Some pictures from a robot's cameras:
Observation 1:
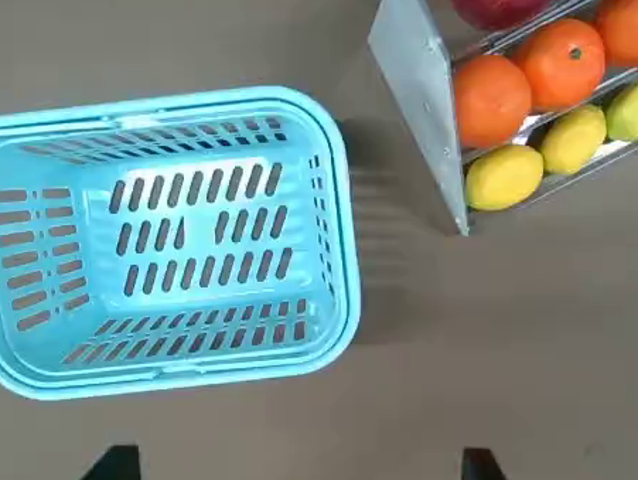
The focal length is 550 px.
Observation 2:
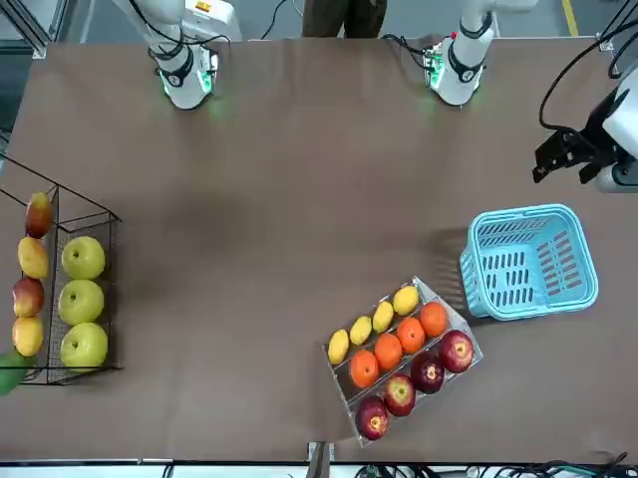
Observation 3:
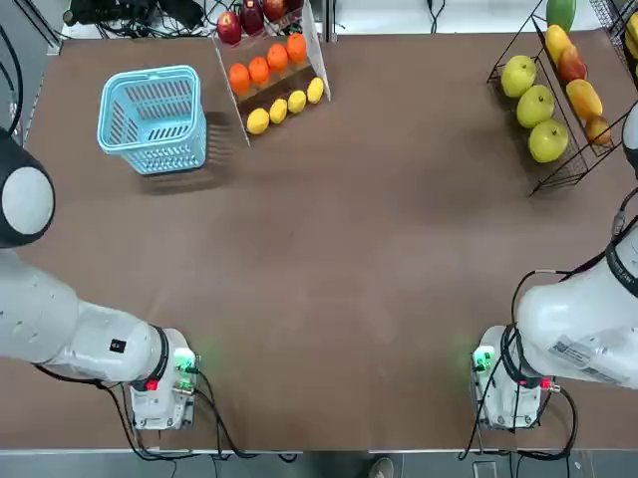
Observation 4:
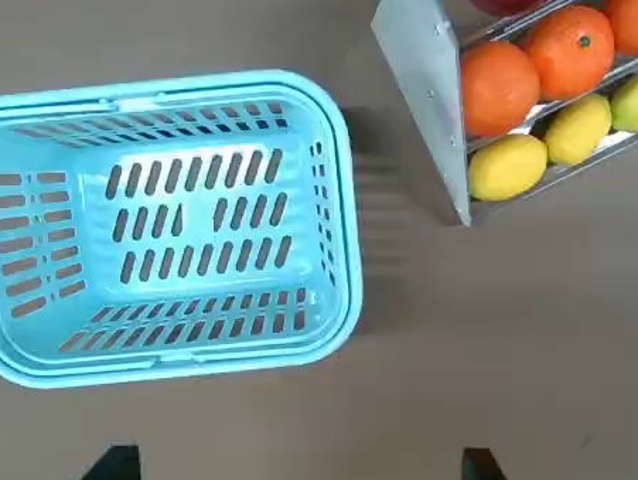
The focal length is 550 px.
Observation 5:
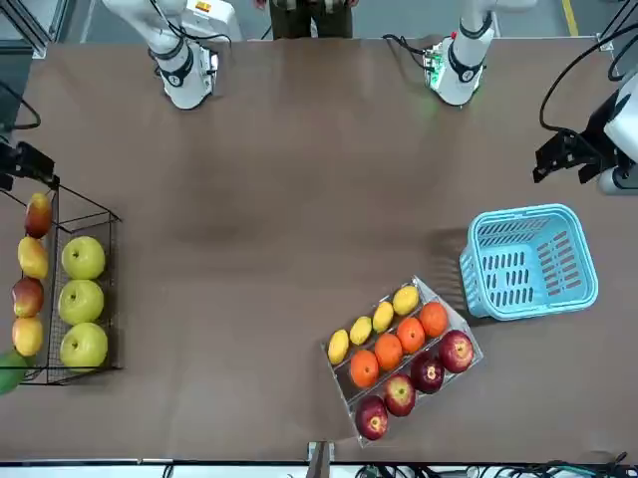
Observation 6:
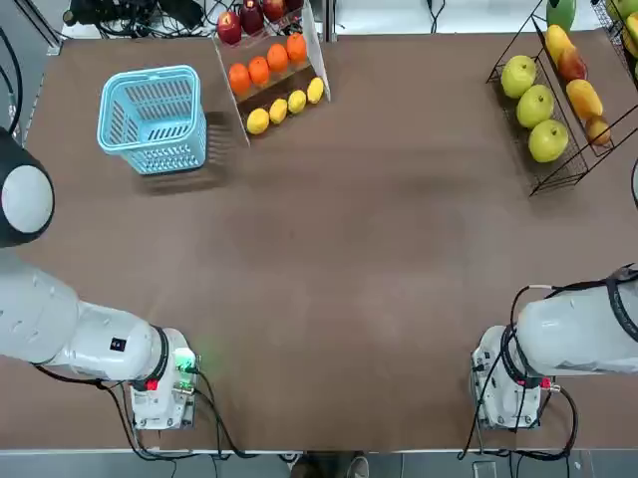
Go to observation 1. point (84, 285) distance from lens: 0.603 meters
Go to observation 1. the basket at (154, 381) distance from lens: 0.452 meters
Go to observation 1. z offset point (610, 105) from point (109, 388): 0.118 meters
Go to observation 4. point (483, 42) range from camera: 0.438 meters
